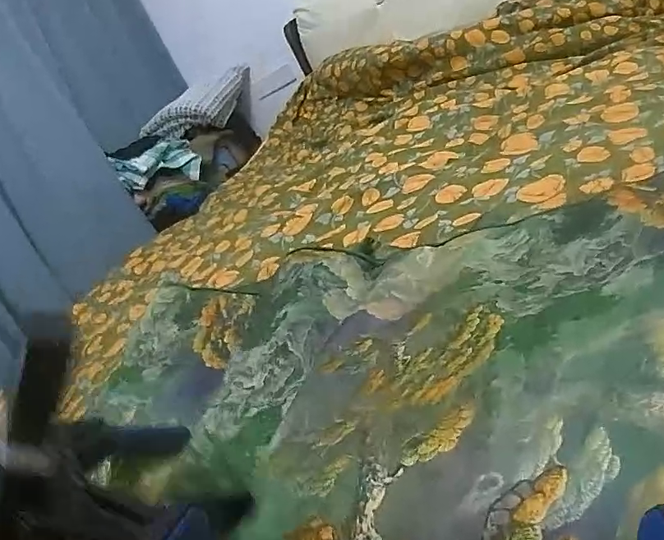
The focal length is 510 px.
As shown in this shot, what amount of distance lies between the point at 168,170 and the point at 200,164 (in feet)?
0.515

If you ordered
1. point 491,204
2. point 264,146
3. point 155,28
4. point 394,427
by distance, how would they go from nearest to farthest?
1. point 394,427
2. point 491,204
3. point 264,146
4. point 155,28

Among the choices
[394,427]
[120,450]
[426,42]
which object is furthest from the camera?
[426,42]

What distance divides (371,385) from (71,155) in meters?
2.255

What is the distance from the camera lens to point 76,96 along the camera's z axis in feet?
7.240

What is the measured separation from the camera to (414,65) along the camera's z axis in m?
1.419

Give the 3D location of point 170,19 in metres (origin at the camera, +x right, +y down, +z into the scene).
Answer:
(-0.962, -1.452, 2.546)

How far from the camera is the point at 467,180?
1.962 feet

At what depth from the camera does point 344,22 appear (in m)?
1.922

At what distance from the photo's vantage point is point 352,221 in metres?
0.662

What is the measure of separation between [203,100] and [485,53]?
1.548m

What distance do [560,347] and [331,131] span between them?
1.422 metres

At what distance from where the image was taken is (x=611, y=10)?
1.131 m

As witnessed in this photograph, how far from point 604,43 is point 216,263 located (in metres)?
1.082

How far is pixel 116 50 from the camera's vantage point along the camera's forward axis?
2.407 meters

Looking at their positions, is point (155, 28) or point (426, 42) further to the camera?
point (155, 28)

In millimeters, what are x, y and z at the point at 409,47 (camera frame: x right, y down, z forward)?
(205, -675, 1402)

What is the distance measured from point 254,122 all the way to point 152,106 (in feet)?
1.921

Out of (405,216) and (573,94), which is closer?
(405,216)

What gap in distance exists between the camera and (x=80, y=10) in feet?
7.254

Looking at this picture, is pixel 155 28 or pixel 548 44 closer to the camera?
pixel 548 44

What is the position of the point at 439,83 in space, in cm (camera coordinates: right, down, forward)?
(28.9, -55.1, 137.8)

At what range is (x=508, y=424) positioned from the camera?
17.6 cm
